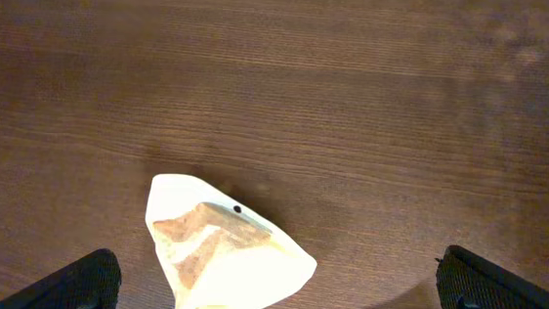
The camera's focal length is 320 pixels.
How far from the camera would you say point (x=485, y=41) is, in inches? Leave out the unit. 11.3
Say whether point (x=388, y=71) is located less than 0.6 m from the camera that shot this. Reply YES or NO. YES.
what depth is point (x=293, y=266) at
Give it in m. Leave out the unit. 0.242
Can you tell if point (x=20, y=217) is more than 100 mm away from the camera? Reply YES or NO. YES.
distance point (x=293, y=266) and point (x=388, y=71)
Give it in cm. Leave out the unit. 19.7
